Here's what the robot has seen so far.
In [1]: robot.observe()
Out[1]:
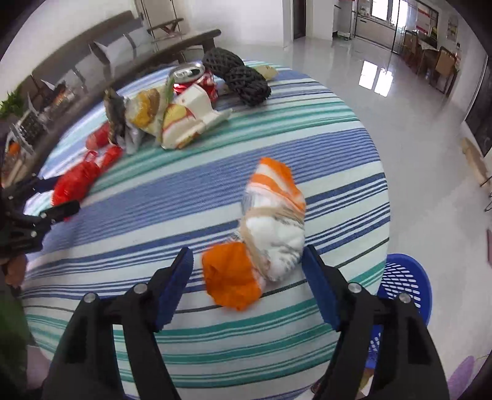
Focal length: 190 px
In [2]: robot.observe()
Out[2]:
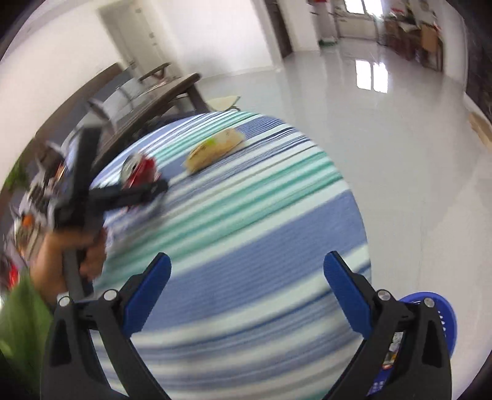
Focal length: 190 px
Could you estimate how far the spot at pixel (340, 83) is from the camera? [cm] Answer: Roughly 132.9 cm.
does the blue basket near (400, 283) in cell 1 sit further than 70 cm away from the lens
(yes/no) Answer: No
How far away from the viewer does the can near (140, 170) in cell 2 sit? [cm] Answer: Approximately 22.4 cm.
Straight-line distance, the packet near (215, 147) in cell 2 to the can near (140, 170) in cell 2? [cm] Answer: Looks like 10.7 cm.
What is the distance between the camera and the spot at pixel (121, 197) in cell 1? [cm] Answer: 17.2 cm or so.
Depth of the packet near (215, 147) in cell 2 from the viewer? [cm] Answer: Close to 24.9 cm.
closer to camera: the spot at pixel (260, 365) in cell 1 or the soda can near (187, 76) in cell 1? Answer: The spot at pixel (260, 365) in cell 1 is closest.
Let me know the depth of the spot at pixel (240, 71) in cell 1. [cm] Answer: Its depth is about 19.2 cm.
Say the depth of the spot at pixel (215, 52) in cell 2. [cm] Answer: I'd estimate 192.7 cm.
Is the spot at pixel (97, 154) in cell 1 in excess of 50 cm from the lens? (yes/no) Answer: No
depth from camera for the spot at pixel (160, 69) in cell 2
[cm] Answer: I'd say 146.0 cm.
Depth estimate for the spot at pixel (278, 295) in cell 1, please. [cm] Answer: 11.5 cm.
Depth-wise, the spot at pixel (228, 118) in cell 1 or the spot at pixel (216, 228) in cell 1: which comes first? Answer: The spot at pixel (216, 228) in cell 1 is closest.
